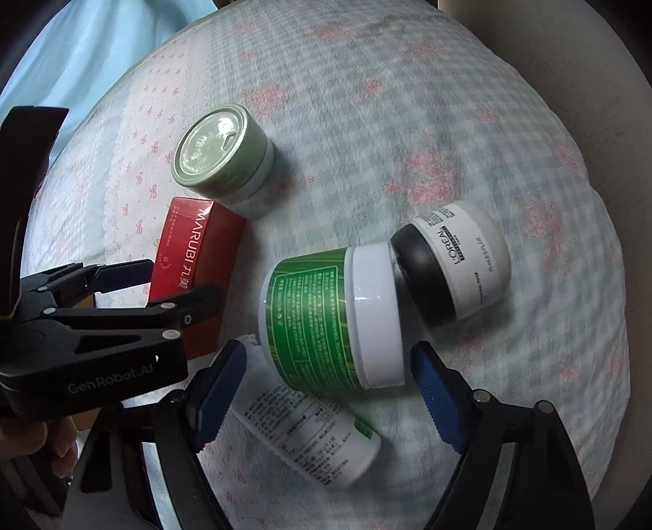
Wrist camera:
**Question:** Depth check: which is nearer the camera, point (358, 174) or point (368, 456)?
**Answer:** point (368, 456)

**Question:** Point (239, 98) and point (377, 208): which of them is farther from the lens?
**Answer:** point (239, 98)

**Question:** Tell me the distance from the viewpoint to point (438, 349). Measure in centimeters.
**Answer:** 13cm

**Question:** Estimate, in the real 3D scene, the distance from point (377, 208) to point (239, 98). Measure in centimeters.
**Answer:** 17cm

**Question:** What's the as-the-crow-flies distance from point (358, 174) to point (404, 160)? Measure in centimeters.
**Answer:** 3cm

**Question:** please estimate depth for point (503, 234)
Measure in centimeters.
**Answer:** 12cm

